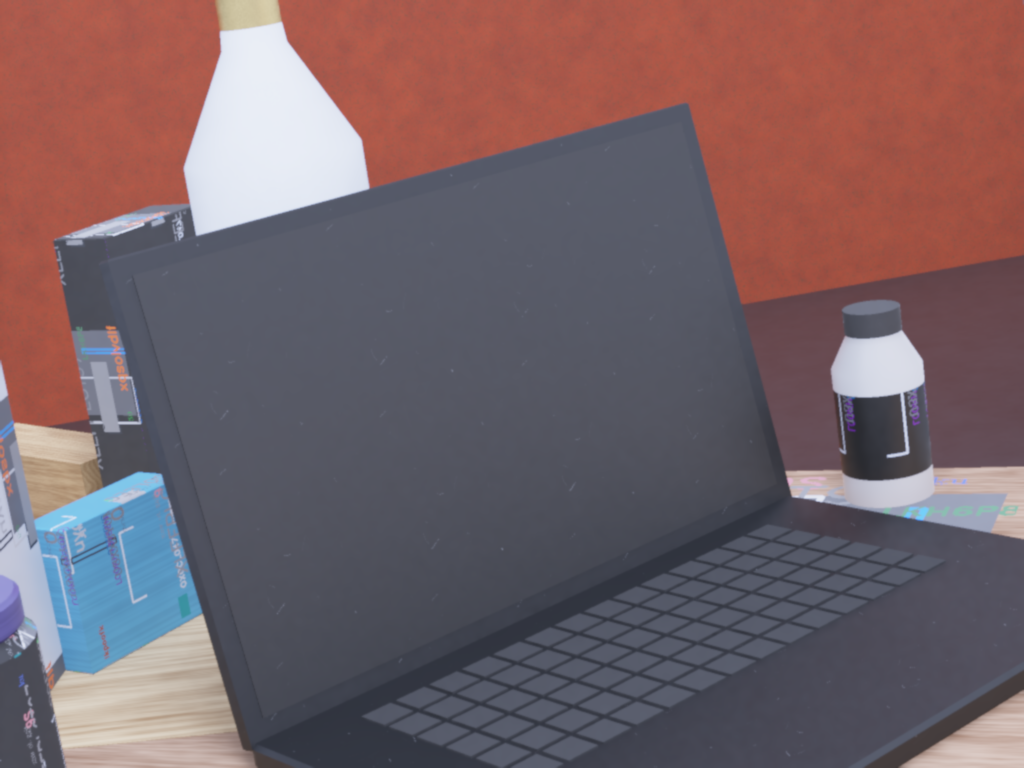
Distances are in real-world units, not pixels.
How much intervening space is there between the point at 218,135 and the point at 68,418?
3.67 metres

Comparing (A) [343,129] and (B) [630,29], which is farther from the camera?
(B) [630,29]

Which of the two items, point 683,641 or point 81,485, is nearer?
point 683,641

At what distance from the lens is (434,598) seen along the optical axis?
3.079ft

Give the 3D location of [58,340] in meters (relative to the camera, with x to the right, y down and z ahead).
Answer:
(-0.993, -0.095, 4.506)

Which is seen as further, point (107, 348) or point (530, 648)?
point (107, 348)

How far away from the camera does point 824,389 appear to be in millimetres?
3948

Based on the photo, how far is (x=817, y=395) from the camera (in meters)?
3.92

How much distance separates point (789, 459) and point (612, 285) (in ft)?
8.46

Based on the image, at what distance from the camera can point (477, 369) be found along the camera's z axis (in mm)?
965

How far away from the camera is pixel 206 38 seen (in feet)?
14.45

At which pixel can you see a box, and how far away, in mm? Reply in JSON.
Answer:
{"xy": [115, 572], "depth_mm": 1021}

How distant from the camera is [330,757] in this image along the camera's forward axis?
85.0 cm

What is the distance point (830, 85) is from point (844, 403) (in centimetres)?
366.0

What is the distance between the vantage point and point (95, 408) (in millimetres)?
1191

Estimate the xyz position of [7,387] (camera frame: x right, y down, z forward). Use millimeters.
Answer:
(-1106, 8, 4513)

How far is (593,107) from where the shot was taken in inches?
179.71

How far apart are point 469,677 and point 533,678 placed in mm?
29
